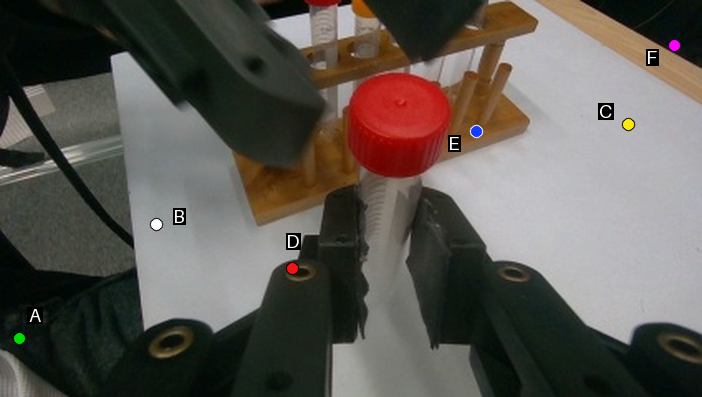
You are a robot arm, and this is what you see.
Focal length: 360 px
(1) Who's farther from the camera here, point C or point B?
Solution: Point C.
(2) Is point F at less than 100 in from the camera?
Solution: Yep.
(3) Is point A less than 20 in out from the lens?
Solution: Yep.
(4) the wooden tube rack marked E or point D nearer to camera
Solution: Point D.
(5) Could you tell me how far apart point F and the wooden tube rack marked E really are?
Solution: 57.8 in.
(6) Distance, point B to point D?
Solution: 8.8 in.
